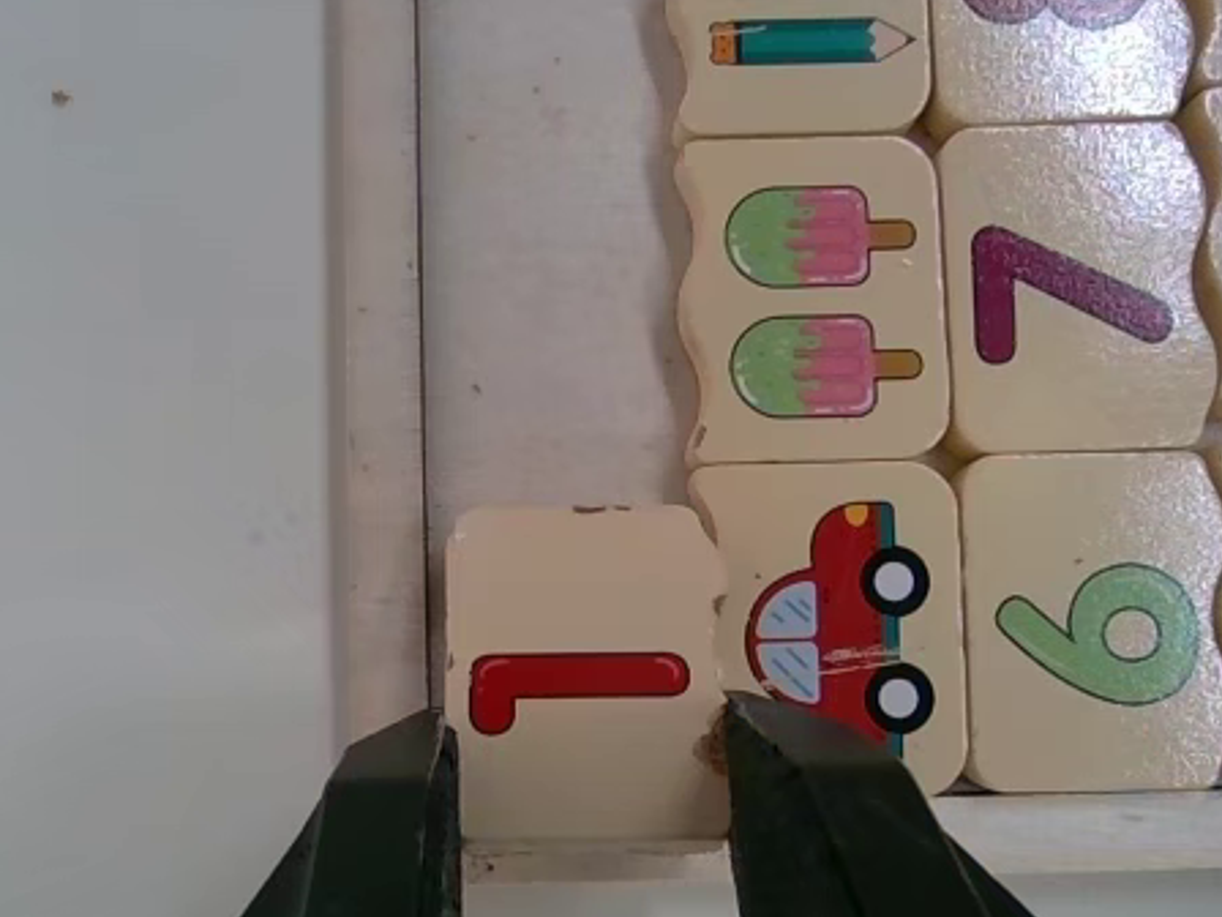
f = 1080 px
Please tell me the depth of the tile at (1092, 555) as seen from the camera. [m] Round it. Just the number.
0.11
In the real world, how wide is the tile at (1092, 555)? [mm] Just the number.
26
